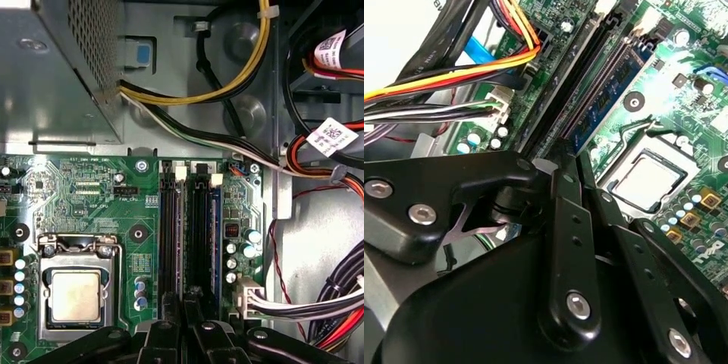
Given the spot at pixel (x=231, y=13) and the processor socket located at (x=76, y=292), return the one farther from the camera.
Answer: The spot at pixel (x=231, y=13)
Given the spot at pixel (x=86, y=339) and the motherboard located at (x=95, y=189), return the one farther from the camera.
Answer: The motherboard located at (x=95, y=189)
Given the spot at pixel (x=195, y=100) and the spot at pixel (x=281, y=55), return the one farther from the camera.
Answer: The spot at pixel (x=281, y=55)
distance camera the spot at pixel (x=190, y=123)
Answer: 8.1 inches
Measure how far the spot at pixel (x=231, y=13) and the processor socket located at (x=76, y=292) are from each other.
Answer: 8.4 inches
Estimate the real-world distance between the spot at pixel (x=195, y=100) and the spot at pixel (x=281, y=55).
Answer: 3.5 inches
